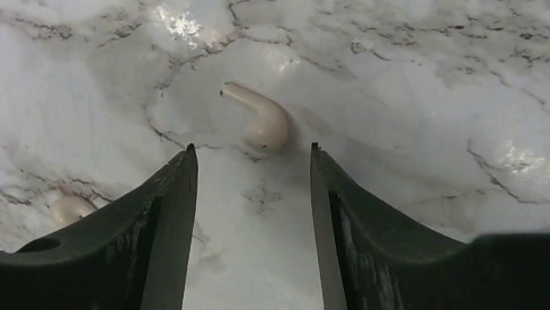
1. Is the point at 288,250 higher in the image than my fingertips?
No.
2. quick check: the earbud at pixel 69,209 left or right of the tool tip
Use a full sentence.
For alignment with the earbud at pixel 69,209, the direction of travel is left.
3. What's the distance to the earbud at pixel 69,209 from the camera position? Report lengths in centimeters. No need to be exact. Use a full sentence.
The z-distance from the camera to the earbud at pixel 69,209 is 21 centimeters.
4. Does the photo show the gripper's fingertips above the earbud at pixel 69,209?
Yes.
